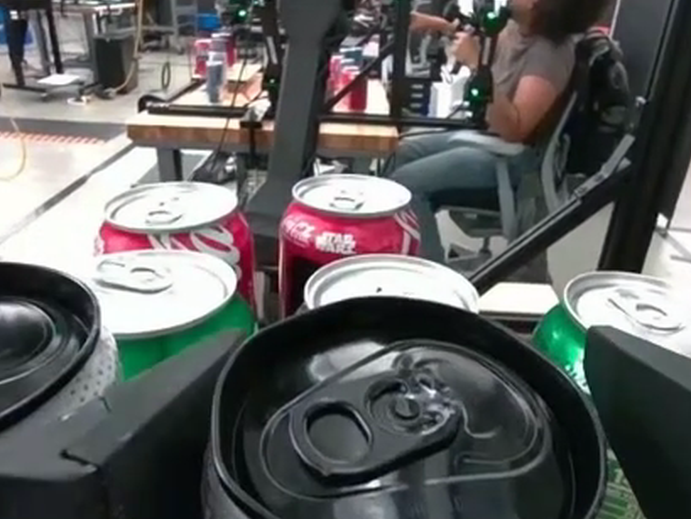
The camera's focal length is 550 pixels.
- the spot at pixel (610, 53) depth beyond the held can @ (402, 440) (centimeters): 169.8
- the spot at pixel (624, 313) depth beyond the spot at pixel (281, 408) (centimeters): 7.6
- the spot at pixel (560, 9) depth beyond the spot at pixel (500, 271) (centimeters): 101.8
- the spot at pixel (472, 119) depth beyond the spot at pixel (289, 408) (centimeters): 170.1
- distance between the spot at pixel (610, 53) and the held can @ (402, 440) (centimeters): 204.4
